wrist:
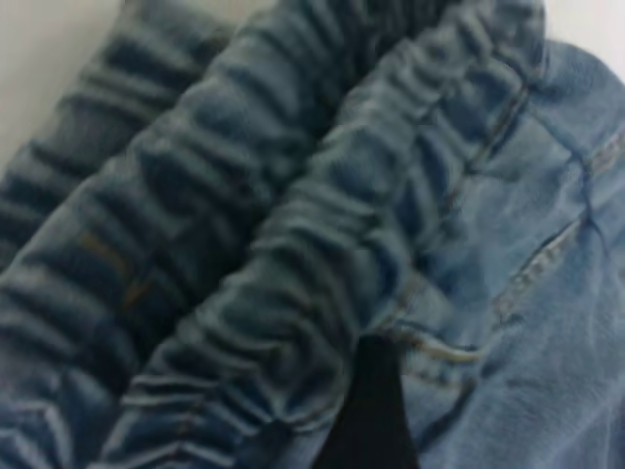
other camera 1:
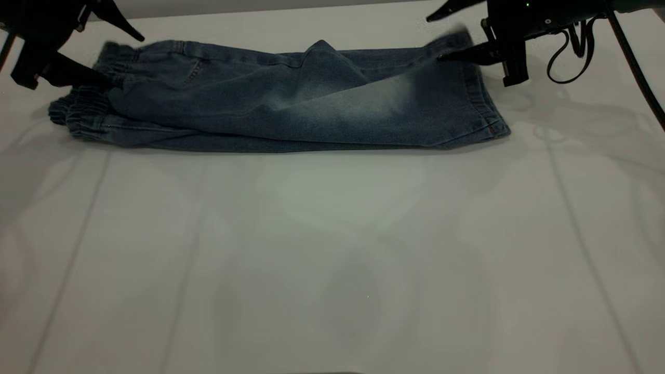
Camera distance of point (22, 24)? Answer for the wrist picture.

About 19.6cm

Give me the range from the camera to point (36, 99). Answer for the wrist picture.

About 20.1cm

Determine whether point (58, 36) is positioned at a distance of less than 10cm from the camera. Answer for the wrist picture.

No

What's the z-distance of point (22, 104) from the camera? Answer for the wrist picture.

About 19.9cm

